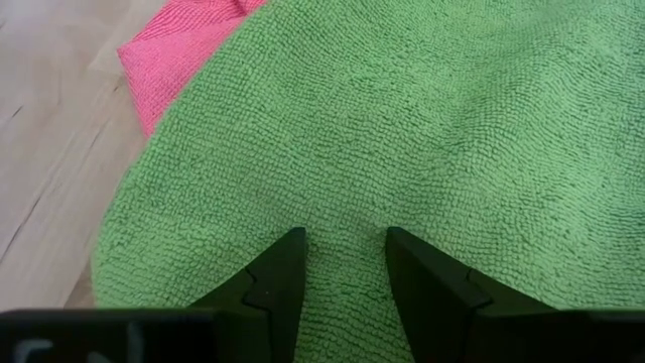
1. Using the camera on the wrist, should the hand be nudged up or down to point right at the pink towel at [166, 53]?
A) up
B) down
A)
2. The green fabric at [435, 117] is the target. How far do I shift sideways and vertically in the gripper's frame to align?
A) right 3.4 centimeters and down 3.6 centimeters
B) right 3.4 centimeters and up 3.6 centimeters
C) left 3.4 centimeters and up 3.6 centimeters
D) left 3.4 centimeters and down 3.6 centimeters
B)
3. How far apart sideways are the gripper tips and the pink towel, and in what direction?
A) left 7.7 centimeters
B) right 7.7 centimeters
A)
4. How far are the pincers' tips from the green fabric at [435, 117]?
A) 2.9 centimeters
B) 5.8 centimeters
B)
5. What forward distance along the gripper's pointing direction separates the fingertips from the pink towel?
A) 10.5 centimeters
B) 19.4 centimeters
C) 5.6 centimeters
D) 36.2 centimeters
C)
